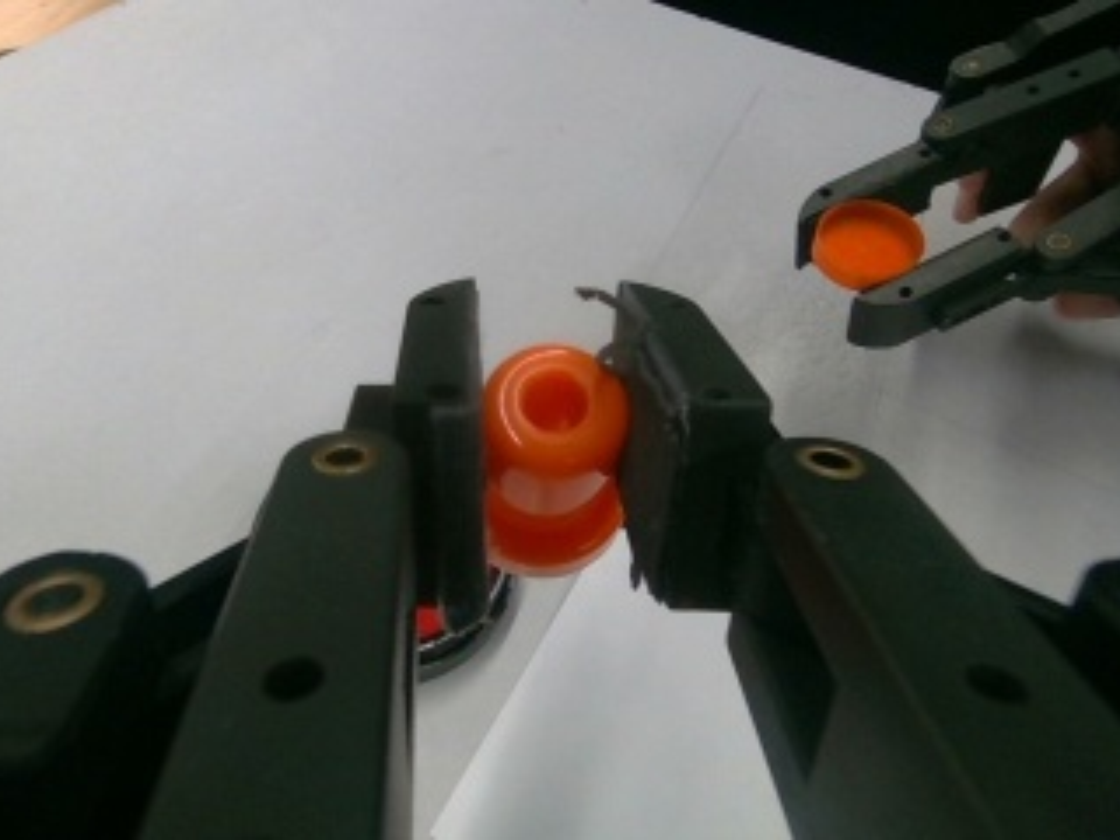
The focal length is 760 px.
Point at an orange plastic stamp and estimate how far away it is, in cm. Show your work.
Location: (551, 393)
Edges: (556, 344), (556, 572)
Apparent span = 572 − 344 = 228 px
Real span ≈ 3.1 cm
Depth = focal length × real span ÷ apparent span = 760 × 3.1 ÷ 228 = 10.3 cm
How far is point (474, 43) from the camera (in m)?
0.387
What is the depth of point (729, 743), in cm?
18.5
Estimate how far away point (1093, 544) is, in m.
0.236
